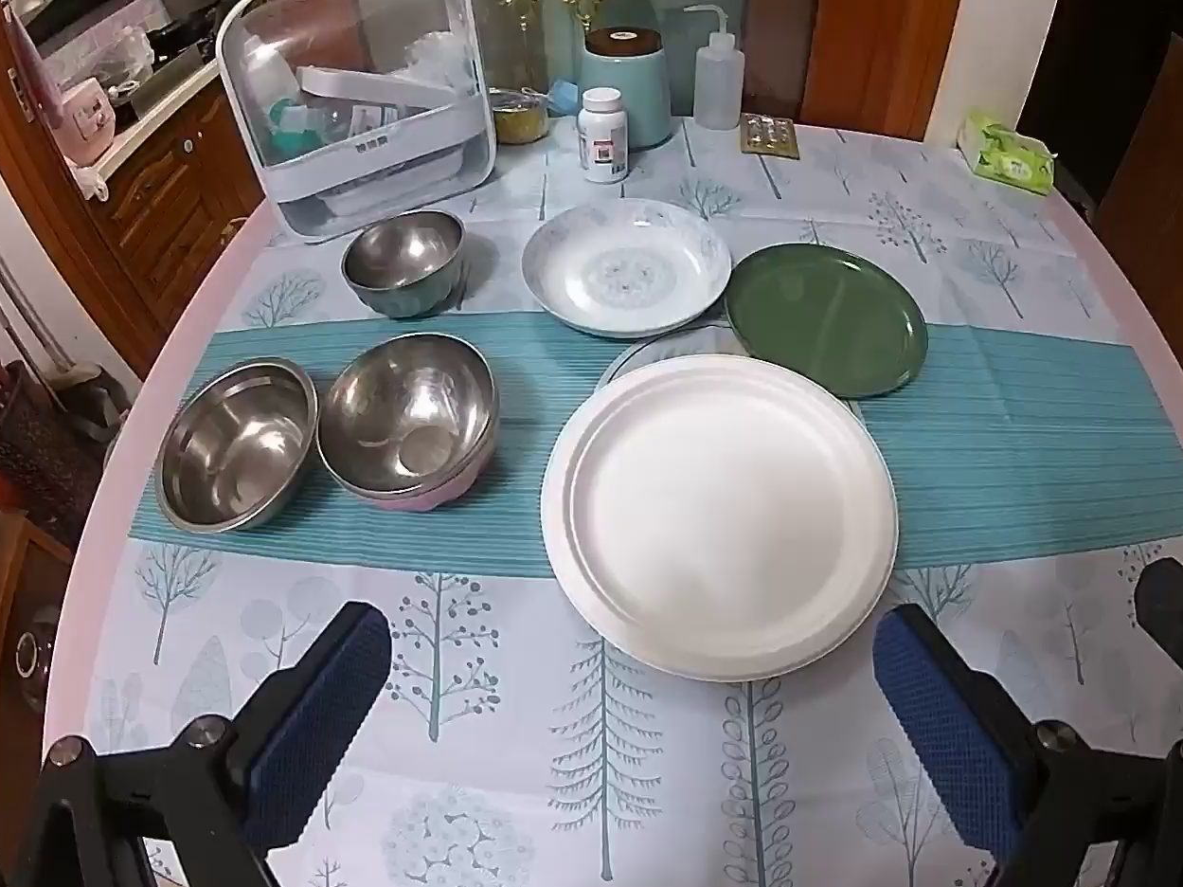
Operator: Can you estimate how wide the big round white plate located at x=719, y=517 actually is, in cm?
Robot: 22.9 cm
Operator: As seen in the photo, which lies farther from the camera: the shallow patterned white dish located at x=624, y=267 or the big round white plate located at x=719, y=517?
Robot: the shallow patterned white dish
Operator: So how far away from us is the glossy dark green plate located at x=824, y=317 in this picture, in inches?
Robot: 18.4 in
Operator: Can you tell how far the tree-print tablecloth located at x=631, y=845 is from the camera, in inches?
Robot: 10.4 in
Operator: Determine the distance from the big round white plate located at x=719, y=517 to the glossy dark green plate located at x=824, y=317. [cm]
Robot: 21.0 cm
